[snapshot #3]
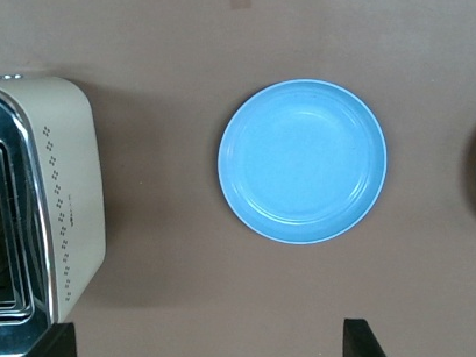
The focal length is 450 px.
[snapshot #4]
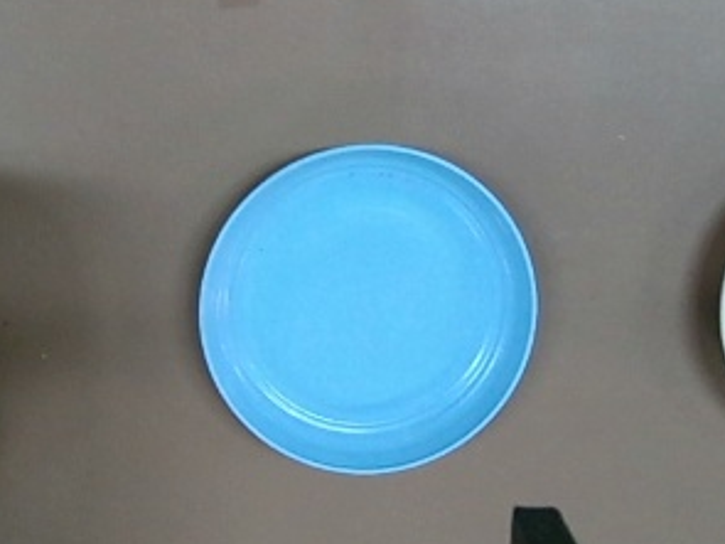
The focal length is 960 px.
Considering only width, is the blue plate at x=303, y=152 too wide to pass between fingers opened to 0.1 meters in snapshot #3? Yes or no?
yes

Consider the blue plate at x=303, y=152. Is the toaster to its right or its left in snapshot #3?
left

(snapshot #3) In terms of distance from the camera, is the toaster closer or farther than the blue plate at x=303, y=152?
closer

